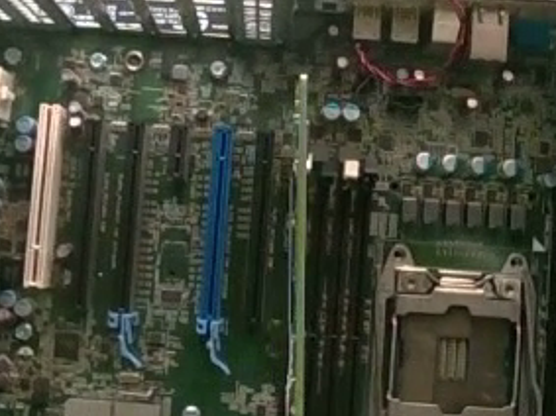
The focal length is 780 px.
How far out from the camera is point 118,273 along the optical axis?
0.365m

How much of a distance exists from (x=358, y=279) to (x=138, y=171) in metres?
0.115

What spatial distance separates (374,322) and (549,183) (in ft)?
0.350

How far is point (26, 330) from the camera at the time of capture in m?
0.363

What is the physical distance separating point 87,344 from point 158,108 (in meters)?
0.117

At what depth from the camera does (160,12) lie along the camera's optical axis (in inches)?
13.10

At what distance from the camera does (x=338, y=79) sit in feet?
1.225

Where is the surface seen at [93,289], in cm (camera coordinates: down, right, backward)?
(3.8, -8.7, -36.4)

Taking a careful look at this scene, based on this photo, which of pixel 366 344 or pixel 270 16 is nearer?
pixel 270 16

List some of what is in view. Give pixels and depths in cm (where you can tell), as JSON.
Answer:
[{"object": "ram", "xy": [301, 279]}, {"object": "processor socket", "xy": [456, 358], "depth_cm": 36.7}]

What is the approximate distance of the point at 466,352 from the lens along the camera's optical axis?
0.368 meters

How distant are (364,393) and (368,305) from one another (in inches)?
1.63

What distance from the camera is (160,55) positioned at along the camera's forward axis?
0.372 meters

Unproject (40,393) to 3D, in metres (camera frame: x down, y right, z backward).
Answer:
(0.087, -0.112, -0.362)

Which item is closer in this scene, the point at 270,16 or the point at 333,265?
the point at 270,16

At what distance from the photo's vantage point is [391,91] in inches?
14.69

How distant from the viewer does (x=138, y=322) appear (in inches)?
14.42
